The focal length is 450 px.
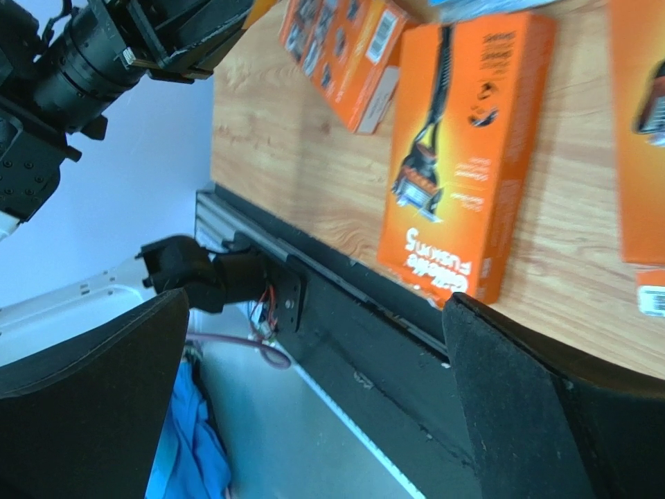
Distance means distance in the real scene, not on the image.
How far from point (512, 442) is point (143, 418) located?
3.45 inches

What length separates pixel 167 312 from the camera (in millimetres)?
129

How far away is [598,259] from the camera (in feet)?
0.806

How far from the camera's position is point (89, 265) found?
29.81 inches

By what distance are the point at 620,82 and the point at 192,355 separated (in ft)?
2.731

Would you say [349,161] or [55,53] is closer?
[55,53]

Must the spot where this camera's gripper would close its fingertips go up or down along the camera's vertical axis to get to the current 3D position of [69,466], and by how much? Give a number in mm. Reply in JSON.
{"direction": "down", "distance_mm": 23}

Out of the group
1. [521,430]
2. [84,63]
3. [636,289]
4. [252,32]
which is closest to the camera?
[521,430]

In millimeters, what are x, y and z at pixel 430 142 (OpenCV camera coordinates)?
(66, -73, 306)

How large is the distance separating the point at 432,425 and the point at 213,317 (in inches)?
20.00

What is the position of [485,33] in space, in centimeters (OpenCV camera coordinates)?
(9.0, -12.7, 26.5)

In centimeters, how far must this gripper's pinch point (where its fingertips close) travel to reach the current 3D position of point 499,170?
16.7

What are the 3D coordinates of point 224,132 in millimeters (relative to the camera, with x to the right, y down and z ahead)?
(-167, -181, 684)

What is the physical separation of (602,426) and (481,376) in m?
0.048

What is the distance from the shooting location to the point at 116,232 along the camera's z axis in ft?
2.503

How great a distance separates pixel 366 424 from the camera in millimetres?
424

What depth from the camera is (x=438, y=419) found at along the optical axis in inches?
13.67

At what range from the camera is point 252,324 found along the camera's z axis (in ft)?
2.064

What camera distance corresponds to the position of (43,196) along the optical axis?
351 mm

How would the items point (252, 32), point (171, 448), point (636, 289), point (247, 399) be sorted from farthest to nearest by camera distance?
point (171, 448)
point (247, 399)
point (252, 32)
point (636, 289)

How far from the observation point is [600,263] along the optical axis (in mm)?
245

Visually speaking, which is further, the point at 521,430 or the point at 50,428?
the point at 521,430

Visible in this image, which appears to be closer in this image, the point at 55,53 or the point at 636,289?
the point at 636,289

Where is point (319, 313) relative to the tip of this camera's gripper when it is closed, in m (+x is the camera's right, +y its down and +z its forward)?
(-0.008, 0.052, 0.333)

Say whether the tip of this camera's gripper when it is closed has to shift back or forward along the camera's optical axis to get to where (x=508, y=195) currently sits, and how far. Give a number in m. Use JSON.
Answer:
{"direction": "forward", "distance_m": 0.125}

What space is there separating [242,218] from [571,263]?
0.482m

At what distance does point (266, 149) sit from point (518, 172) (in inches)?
14.35
